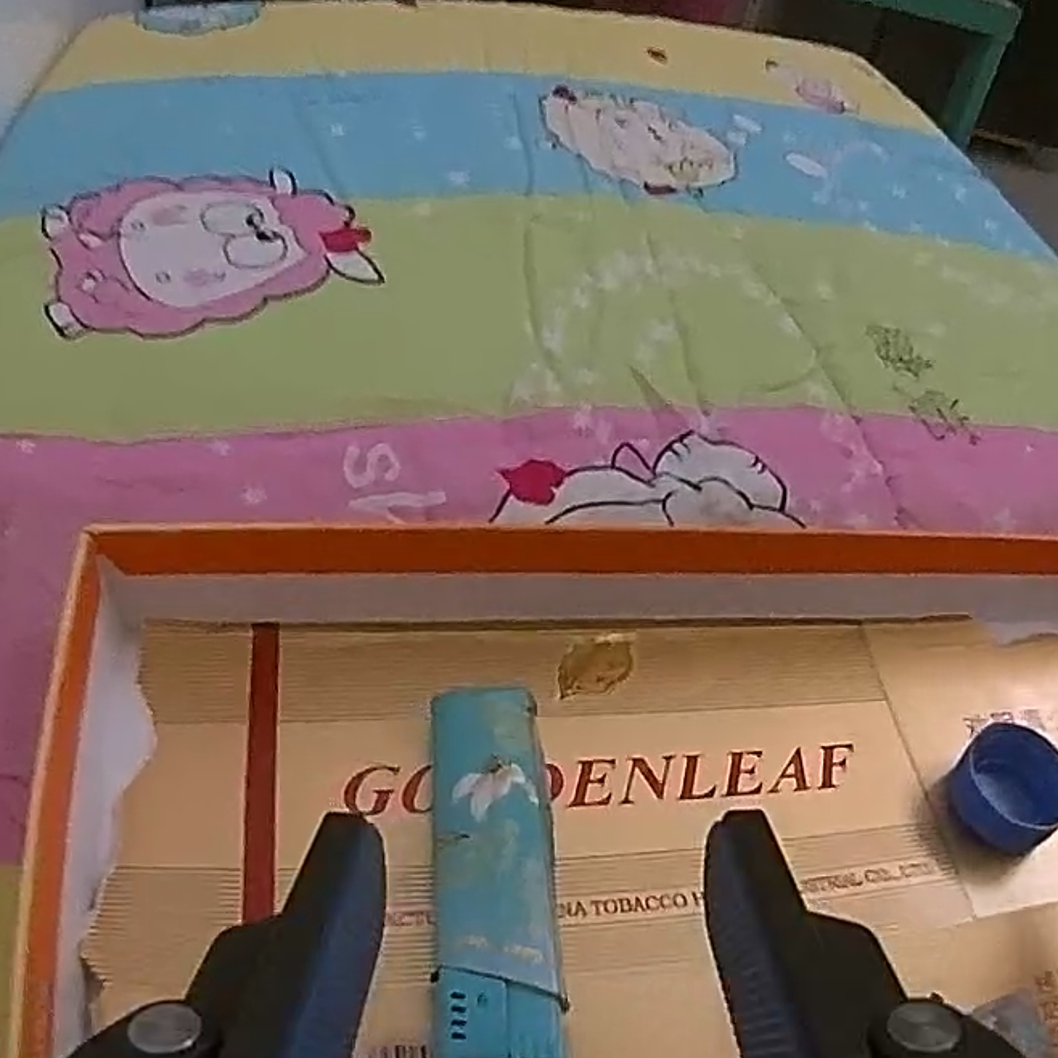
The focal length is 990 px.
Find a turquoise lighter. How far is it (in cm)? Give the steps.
Location: (494, 885)
Endpoints: (431, 883), (554, 882)
Apparent size = sqrt((554 - 431)^2 + (883 - 882)^2) = 123 px
Real size: about 2.3 cm
Depth = focal length * real size / apparent size = 990 * 2.3 / 123 = 18.5 cm
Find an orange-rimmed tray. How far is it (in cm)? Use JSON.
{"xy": [645, 557], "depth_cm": 22.0}
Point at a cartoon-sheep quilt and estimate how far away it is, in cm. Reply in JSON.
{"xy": [402, 232], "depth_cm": 33.6}
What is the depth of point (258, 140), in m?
0.37
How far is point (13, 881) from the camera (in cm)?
17.3
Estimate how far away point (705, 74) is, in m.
0.49
